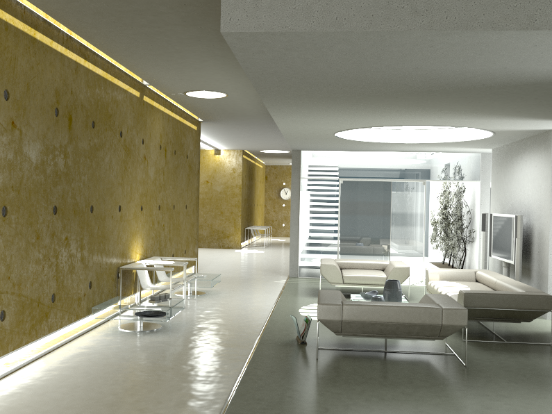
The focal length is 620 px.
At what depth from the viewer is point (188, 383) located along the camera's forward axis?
5288 mm

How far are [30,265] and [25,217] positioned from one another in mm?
466

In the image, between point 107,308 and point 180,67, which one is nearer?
point 107,308

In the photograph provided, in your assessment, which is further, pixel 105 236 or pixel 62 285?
pixel 105 236

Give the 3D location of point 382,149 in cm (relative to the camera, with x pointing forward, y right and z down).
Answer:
(1258, 217, -117)

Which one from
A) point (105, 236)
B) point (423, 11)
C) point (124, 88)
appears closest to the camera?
point (423, 11)

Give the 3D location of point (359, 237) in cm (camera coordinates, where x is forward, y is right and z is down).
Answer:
(1294, 174, 65)

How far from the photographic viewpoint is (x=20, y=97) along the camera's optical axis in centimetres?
549

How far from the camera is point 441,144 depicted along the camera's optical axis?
11346mm

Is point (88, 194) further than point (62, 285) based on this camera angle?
Yes

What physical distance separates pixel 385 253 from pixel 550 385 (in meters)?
7.38

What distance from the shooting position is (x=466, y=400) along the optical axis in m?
5.05

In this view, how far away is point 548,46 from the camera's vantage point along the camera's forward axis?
4303 millimetres

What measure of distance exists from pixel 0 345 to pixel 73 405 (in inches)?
41.3

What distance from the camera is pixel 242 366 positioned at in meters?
5.89

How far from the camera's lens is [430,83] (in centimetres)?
569

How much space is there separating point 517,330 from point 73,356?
5.45m

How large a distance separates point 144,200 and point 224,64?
2.69m

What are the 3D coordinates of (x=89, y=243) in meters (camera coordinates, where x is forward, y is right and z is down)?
(7.19, -2.19, 0.43)

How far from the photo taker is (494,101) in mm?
6561

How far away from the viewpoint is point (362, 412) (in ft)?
15.4

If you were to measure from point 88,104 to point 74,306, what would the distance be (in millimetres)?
2309

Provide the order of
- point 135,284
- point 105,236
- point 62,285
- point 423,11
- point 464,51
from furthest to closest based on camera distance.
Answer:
point 135,284 → point 105,236 → point 62,285 → point 464,51 → point 423,11
